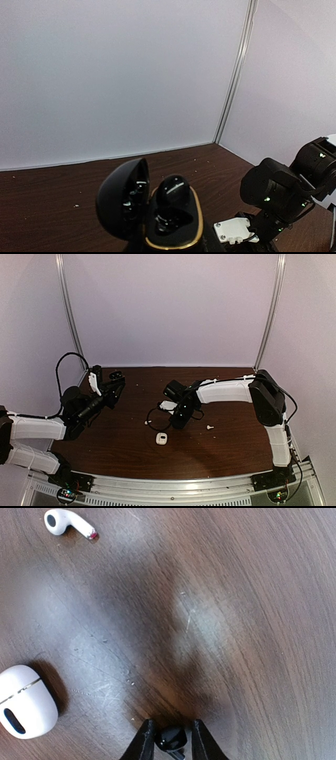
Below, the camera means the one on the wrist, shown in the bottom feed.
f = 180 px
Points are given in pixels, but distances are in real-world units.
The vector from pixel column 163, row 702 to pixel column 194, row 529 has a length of 9.2cm.
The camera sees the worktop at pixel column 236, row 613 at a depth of 8.6cm.
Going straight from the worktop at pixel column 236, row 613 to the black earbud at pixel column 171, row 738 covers 7.5cm.
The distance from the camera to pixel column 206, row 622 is 8.6cm.
